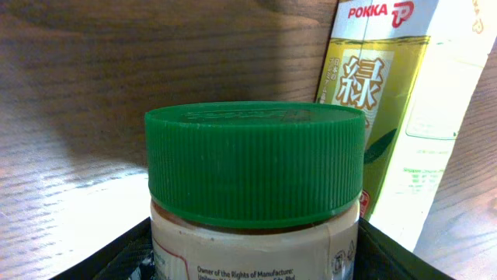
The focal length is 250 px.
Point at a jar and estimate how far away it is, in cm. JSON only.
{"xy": [256, 162], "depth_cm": 5.7}
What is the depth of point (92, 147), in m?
0.102
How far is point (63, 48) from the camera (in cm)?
8.8
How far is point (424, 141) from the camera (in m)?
0.092
